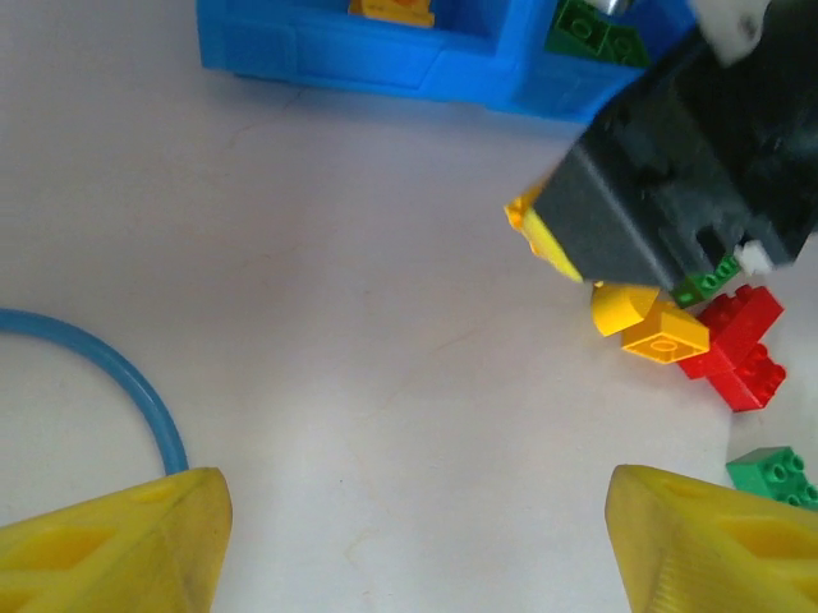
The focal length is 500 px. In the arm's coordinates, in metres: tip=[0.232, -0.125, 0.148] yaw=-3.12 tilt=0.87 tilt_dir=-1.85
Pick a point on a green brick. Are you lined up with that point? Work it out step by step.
Green brick: pixel (594, 32)
Going straight down, the gripper lands at: (314, 498)
Gap right in the image ≈ 0.149 m
Gap up in the image ≈ 0.268 m
Image right, in the arm's axes = (cos(yaw), sin(yaw)) = (cos(-3.12), sin(-3.12)) = (-1.000, -0.022)
Image up, in the arm's axes = (-sin(yaw), cos(yaw)) = (0.022, -1.000)
Move = gap right × image right + gap up × image up = 0.149 × (-1.000, -0.022) + 0.268 × (0.022, -1.000) = (-0.143, -0.271) m
Goal = tip + move = (0.232, -0.125) + (-0.143, -0.271) = (0.089, -0.396) m
Length of the move = √((-0.143)² + (-0.271)²) = 0.306 m
Lined up (within 0.02 m)? 0.306 ≥ 0.02, so no
